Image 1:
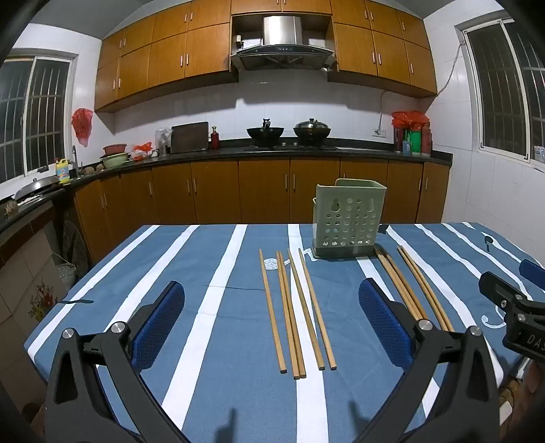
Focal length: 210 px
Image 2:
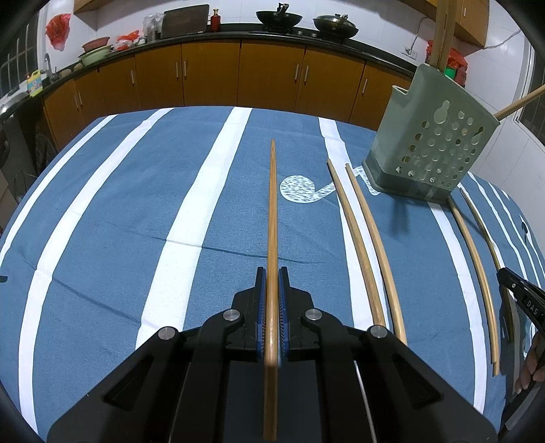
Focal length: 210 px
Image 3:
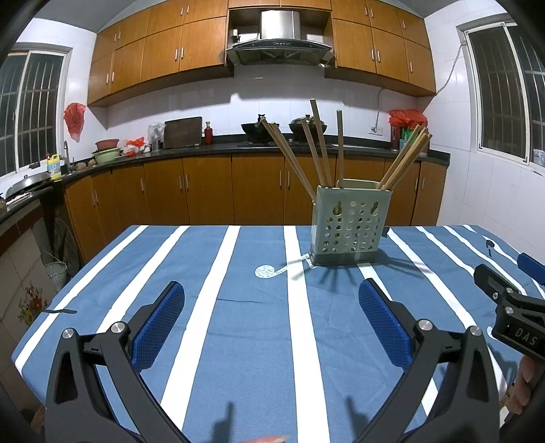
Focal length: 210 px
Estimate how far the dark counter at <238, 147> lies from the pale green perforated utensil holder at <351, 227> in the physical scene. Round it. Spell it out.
Four feet.

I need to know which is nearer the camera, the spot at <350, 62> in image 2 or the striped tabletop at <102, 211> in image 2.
The striped tabletop at <102, 211> in image 2.

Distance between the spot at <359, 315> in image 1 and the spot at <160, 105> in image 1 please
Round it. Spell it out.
Eight feet.

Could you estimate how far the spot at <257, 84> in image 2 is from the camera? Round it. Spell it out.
Three feet.

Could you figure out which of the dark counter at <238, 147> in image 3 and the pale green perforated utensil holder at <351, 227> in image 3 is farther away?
The dark counter.

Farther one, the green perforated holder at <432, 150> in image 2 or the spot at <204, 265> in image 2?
The green perforated holder at <432, 150> in image 2.

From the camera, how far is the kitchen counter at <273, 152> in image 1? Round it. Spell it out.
Five feet.

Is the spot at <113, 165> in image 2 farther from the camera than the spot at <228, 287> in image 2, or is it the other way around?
The spot at <113, 165> in image 2.

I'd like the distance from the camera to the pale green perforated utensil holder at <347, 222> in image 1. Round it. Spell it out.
One foot.

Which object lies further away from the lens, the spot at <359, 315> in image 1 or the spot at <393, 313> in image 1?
The spot at <359, 315> in image 1.

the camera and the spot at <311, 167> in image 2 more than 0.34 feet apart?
Yes.

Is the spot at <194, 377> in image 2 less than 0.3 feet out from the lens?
Yes.

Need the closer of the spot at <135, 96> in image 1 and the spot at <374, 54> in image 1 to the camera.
The spot at <374, 54> in image 1.

